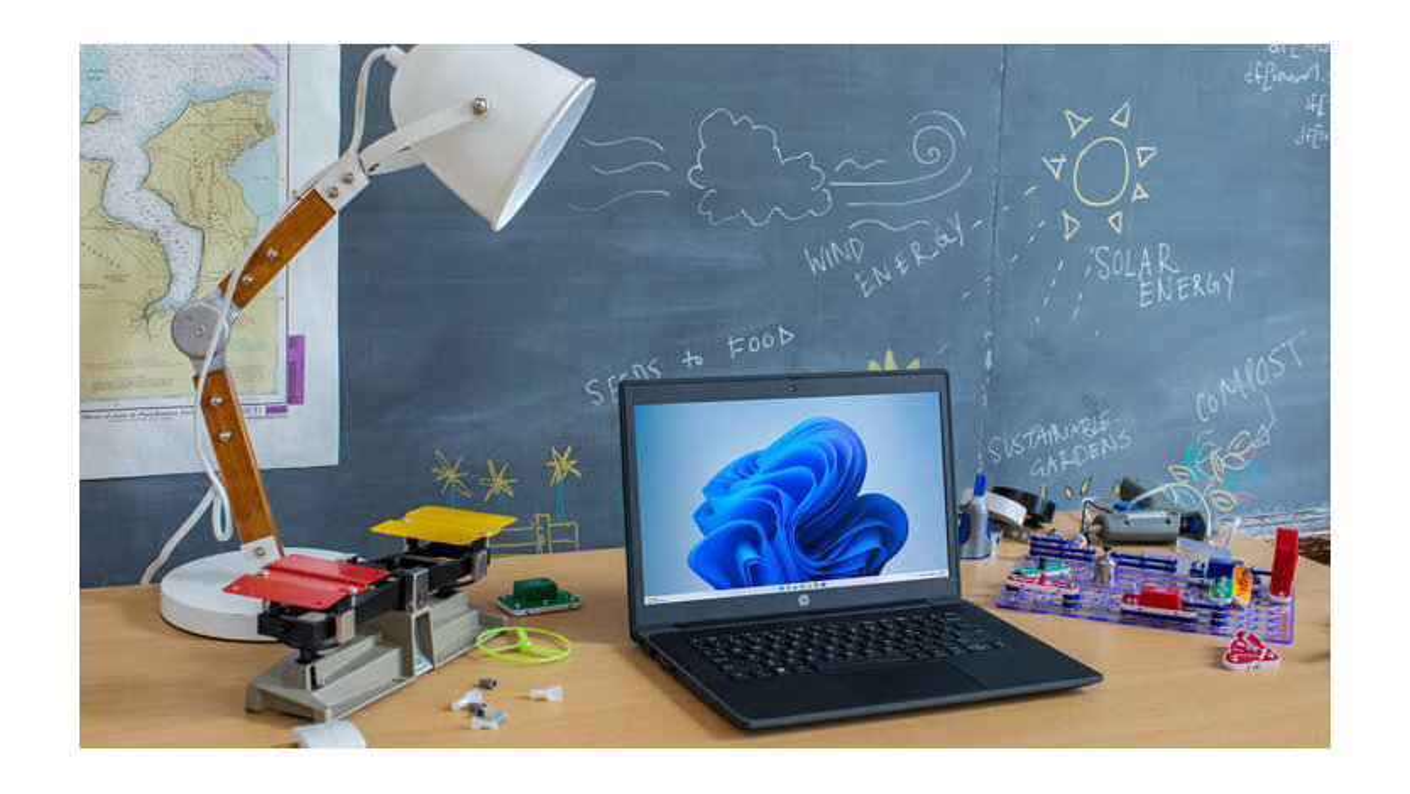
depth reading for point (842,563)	1.52 m.
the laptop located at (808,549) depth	1.51 m.
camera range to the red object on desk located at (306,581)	1.33 m.
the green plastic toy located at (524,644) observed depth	1.45 m.
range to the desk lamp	1.41 m.
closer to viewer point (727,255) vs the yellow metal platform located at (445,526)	The yellow metal platform located at (445,526).
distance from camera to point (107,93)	1.72 m.
